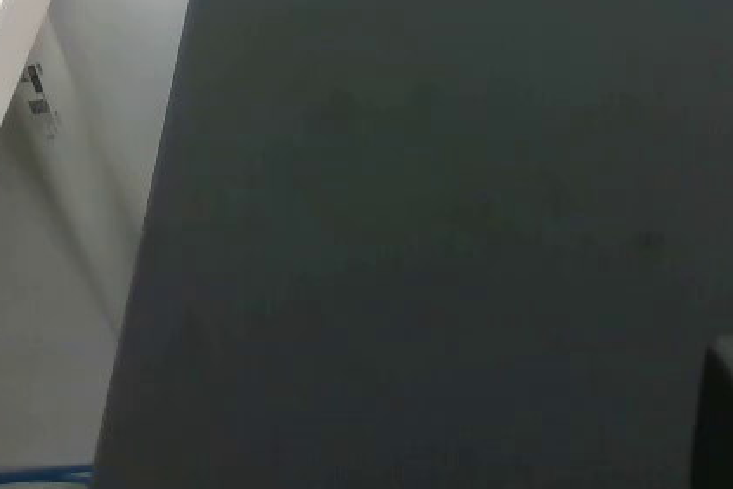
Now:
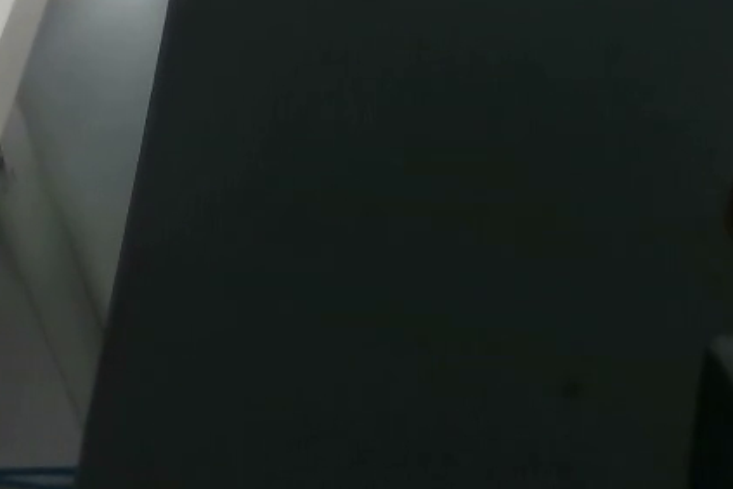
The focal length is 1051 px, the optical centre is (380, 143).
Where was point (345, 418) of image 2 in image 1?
[401, 276]
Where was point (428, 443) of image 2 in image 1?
[493, 294]
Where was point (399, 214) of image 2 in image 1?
[451, 88]
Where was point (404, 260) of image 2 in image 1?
[458, 130]
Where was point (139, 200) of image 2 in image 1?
[176, 93]
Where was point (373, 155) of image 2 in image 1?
[420, 38]
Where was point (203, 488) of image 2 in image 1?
[249, 348]
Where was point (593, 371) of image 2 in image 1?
[672, 219]
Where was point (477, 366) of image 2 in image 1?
[543, 221]
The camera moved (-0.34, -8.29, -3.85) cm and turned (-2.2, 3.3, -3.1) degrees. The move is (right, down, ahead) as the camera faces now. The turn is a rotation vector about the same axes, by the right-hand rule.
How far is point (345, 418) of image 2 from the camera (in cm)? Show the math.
Match in image 1: (401, 276)
Lens distortion: small
Corrected for the turn = (401, 276) rotated by (2.2, -3.3, 3.1) degrees = (334, 235)
Disparity in y = 235 − 418 = -183 px
Pixels from centre = 235 − 143 = 92 px
Depth = (focal length × move down − pixels from centre × move ahead) / disparity = (1051 × (-8.29) − 92 × (-3.85)) / (-183) = (-8712.79 − (-354.2)) / (-183) = -8358.59 / (-183) = 45.7 cm
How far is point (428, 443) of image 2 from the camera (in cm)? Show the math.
Match in image 1: (493, 294)
Lens distortion: small
Corrected for the turn = (493, 294) rotated by (2.2, -3.3, 3.1) degrees = (425, 257)
Disparity in y = 257 − 443 = -186 px
Pixels from centre = 257 − 143 = 114 px
Depth = (focal length × move down − pixels from centre × move ahead) / disparity = (1051 × (-8.29) − 114 × (-3.85)) / (-186) = (-8712.79 − (-438.9)) / (-186) = -8273.89 / (-186) = 44.5 cm
